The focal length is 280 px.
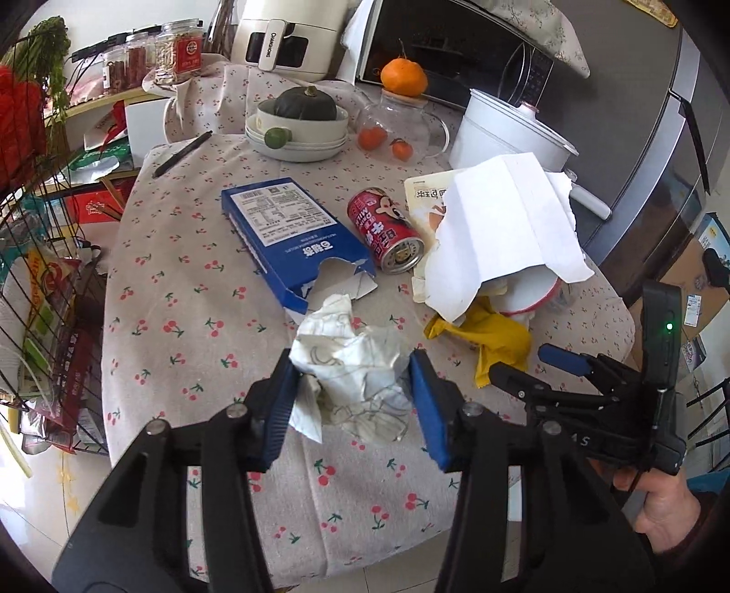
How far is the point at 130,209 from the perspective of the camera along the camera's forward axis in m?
0.254

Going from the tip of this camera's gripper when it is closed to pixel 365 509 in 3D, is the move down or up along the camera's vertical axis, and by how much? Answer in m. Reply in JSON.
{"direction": "down", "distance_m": 0.102}

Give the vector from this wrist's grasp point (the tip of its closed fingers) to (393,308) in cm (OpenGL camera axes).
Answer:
(3.6, 1.5, -12.0)

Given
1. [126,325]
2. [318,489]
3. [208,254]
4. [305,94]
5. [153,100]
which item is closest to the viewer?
[318,489]

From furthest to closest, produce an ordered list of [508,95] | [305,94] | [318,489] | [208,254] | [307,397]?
[508,95] → [305,94] → [208,254] → [318,489] → [307,397]

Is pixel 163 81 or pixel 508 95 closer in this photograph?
pixel 163 81

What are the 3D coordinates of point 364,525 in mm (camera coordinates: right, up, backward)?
(7, -146, -126)

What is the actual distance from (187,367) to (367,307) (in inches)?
6.14

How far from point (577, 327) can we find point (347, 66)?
2.130 ft

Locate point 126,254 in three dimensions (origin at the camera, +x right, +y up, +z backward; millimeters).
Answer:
(-223, 32, -208)

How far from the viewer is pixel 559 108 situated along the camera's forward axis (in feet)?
1.758

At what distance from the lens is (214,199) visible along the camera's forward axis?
29.5 centimetres

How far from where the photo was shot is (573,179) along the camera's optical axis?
42.5 cm

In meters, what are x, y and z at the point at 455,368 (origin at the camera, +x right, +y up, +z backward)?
(0.087, -0.070, -0.222)

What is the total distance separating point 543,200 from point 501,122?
25.7 cm

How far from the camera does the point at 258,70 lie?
40.6 centimetres

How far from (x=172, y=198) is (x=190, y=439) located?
12.08 inches

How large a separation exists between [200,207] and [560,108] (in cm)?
94.3

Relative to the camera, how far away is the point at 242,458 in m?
0.061

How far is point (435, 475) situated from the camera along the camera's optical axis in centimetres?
15.5

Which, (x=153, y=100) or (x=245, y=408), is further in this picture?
(x=153, y=100)

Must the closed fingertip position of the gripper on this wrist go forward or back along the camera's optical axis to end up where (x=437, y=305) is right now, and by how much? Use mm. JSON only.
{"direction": "forward", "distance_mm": 99}

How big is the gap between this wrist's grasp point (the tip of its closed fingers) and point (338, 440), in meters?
0.072

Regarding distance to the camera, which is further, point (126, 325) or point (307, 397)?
point (126, 325)

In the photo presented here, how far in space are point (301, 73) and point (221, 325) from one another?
55.5 centimetres

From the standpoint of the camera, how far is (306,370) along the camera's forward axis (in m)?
0.102

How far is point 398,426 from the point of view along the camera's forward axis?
0.104m
